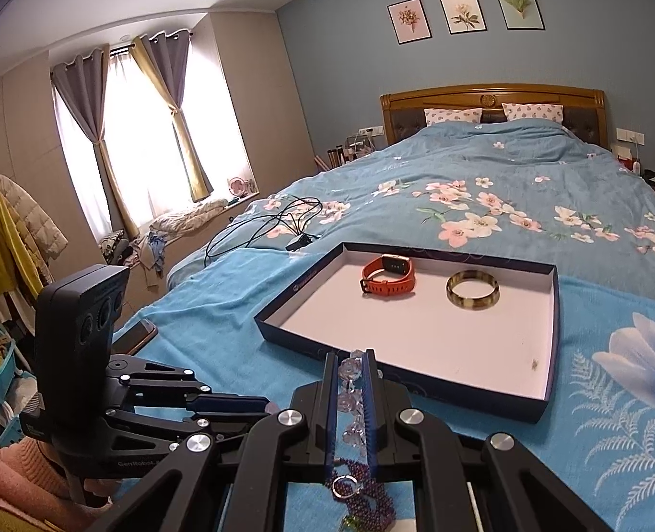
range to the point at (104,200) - 178.6 centimeters.
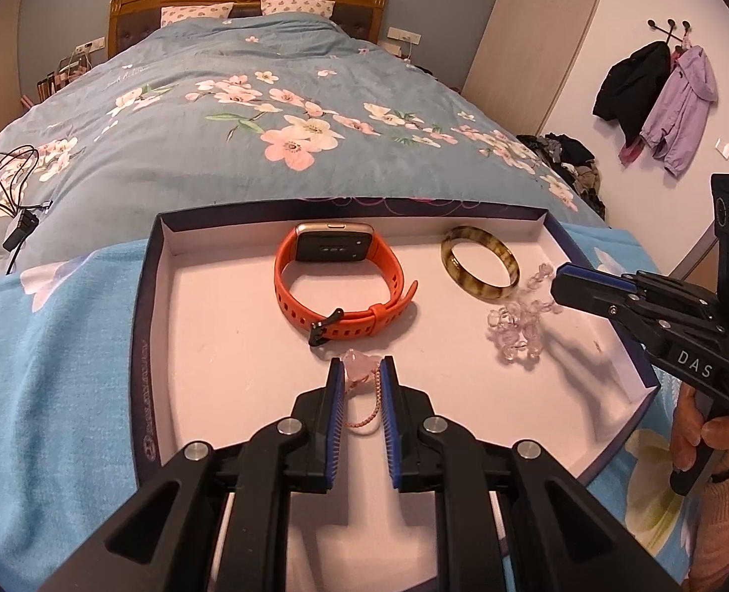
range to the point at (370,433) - 12.4 centimeters.
